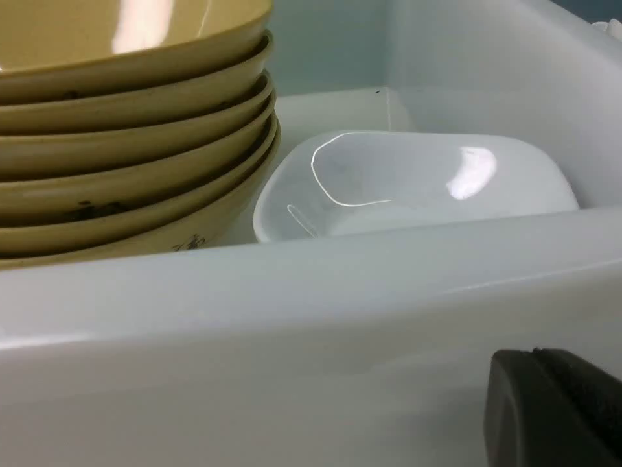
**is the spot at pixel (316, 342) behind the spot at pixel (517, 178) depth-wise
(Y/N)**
N

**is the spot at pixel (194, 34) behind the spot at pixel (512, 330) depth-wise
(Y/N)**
Y

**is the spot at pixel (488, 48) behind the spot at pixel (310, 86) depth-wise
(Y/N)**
N

